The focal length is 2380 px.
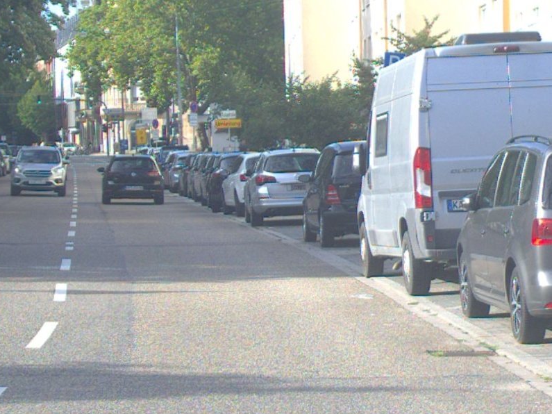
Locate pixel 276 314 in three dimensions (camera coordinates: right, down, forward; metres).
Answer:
(0.00, 0.99, 22.20)

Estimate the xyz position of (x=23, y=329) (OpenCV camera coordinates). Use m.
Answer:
(-2.10, 1.01, 19.88)

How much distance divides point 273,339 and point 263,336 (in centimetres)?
14

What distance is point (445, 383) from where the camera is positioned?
15762 millimetres

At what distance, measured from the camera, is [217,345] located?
18790mm

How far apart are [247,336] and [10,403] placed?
5369 mm

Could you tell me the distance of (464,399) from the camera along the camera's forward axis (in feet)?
48.6

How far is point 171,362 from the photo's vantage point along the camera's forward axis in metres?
17.2

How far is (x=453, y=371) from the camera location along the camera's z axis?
16614 millimetres

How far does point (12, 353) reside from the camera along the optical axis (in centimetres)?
1748

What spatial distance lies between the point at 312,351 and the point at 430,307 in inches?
200

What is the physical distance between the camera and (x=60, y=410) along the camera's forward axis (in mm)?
13896

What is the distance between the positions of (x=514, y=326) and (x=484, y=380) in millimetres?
4526

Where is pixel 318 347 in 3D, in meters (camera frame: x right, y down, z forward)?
(0.33, 1.09, 18.48)

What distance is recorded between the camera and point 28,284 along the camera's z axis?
26.3 metres

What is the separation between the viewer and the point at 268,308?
22.9m
